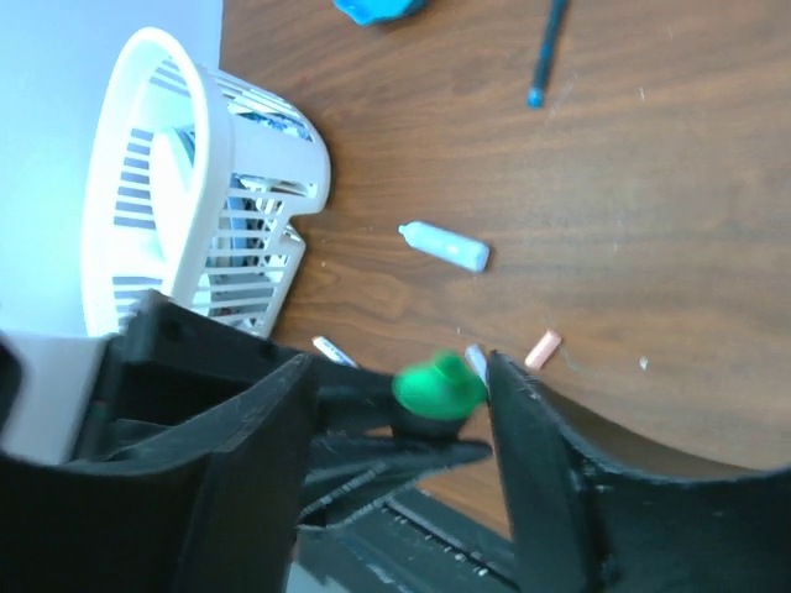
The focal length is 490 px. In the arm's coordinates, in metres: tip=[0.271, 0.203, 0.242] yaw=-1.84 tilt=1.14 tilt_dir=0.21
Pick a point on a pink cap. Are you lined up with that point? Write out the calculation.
Pink cap: at (543, 350)
Spot straight below the gripper: (655, 347)
Gap right in the picture ~ -0.073 m
Gap up in the picture ~ -0.002 m
Picture right, in the arm's axes = (cos(yaw), sin(yaw)) = (cos(-1.84), sin(-1.84)) = (-0.266, -0.964)
Picture up, in the arm's axes = (-sin(yaw), cos(yaw)) = (0.964, -0.266)
Move = gap right * picture right + gap up * picture up = -0.073 * (-0.266, -0.964) + (-0.002) * (0.964, -0.266) = (0.017, 0.071) m
Target = tip + move = (0.271, 0.203) + (0.017, 0.071) = (0.288, 0.274) m
Distance to move = sqrt(0.017**2 + 0.071**2) = 0.073 m
Lined up (within 0.02 m)? 0.073 >= 0.02, so no
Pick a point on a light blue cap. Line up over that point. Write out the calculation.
Light blue cap: at (445, 246)
Spot straight below the gripper: (655, 347)
Gap right in the picture ~ -0.157 m
Gap up in the picture ~ 0.082 m
Picture right, in the arm's axes = (cos(yaw), sin(yaw)) = (cos(-1.84), sin(-1.84)) = (-0.266, -0.964)
Picture up, in the arm's axes = (-sin(yaw), cos(yaw)) = (0.964, -0.266)
Move = gap right * picture right + gap up * picture up = -0.157 * (-0.266, -0.964) + 0.082 * (0.964, -0.266) = (0.121, 0.130) m
Target = tip + move = (0.271, 0.203) + (0.121, 0.130) = (0.392, 0.333) m
Distance to move = sqrt(0.121**2 + 0.130**2) = 0.178 m
Already lined up (within 0.02 m)? 0.178 >= 0.02, so no
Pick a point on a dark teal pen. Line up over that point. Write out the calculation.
Dark teal pen: at (546, 50)
Spot straight below the gripper: (655, 347)
Gap right in the picture ~ -0.061 m
Gap up in the picture ~ 0.216 m
Picture right, in the arm's axes = (cos(yaw), sin(yaw)) = (cos(-1.84), sin(-1.84)) = (-0.266, -0.964)
Picture up, in the arm's axes = (-sin(yaw), cos(yaw)) = (0.964, -0.266)
Move = gap right * picture right + gap up * picture up = -0.061 * (-0.266, -0.964) + 0.216 * (0.964, -0.266) = (0.224, 0.001) m
Target = tip + move = (0.271, 0.203) + (0.224, 0.001) = (0.495, 0.204) m
Distance to move = sqrt(0.224**2 + 0.001**2) = 0.224 m
Already lined up (within 0.02 m)? 0.224 >= 0.02, so no
